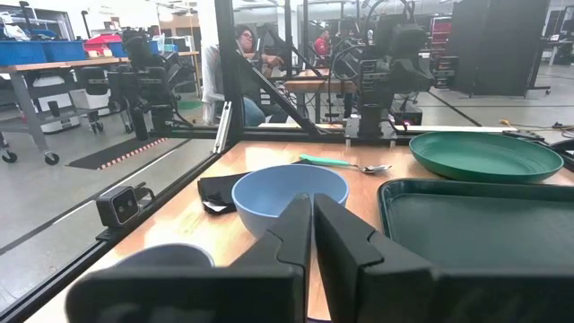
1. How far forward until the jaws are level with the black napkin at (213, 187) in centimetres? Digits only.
36.8
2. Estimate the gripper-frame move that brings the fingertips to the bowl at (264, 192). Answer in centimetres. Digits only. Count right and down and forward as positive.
[-4.5, 13.8, 28.9]
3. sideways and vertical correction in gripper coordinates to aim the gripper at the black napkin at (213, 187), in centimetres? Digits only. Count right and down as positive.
[-14.0, 16.7]
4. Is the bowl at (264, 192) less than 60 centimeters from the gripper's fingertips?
yes
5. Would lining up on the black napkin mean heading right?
no
